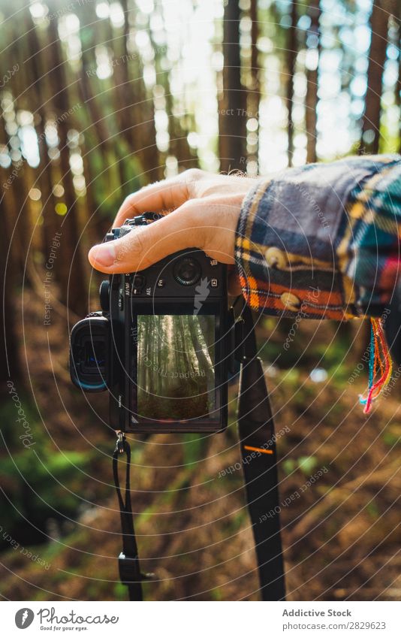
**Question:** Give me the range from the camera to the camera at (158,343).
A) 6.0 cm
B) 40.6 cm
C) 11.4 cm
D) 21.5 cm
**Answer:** B)

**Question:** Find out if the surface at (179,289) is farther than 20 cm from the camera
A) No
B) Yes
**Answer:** B)

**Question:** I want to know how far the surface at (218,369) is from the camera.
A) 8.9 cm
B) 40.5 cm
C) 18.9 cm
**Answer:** B)

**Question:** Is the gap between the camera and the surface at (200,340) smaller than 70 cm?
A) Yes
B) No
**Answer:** A)

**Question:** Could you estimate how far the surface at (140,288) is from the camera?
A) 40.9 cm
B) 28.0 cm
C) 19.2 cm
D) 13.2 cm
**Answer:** A)

